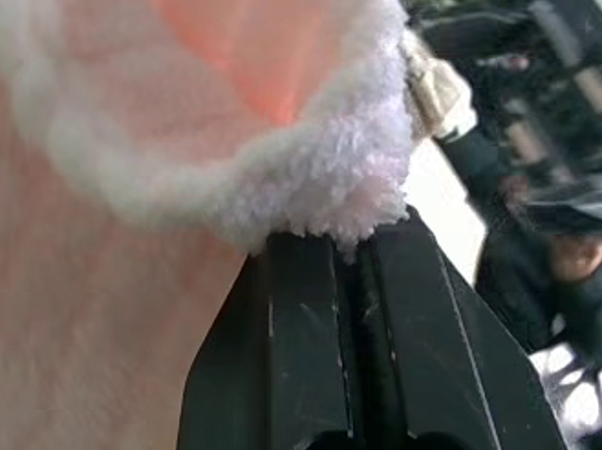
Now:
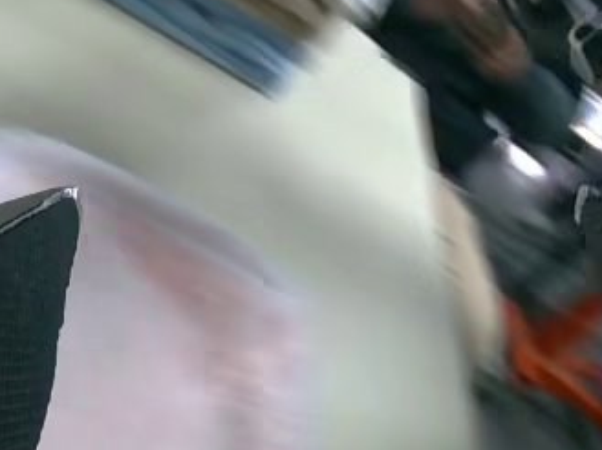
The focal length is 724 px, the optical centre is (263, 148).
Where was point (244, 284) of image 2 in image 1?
hidden
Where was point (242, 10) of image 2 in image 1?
hidden
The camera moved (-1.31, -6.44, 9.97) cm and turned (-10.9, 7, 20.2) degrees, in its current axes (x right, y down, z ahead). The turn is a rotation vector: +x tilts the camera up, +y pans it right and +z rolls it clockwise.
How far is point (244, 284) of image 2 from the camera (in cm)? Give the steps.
Match in image 1: hidden, so can't triangulate
Estimated depth ≈ 26.8 cm
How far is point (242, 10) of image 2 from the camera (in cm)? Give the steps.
Match in image 1: hidden, so can't triangulate
Estimated depth ≈ 43.1 cm
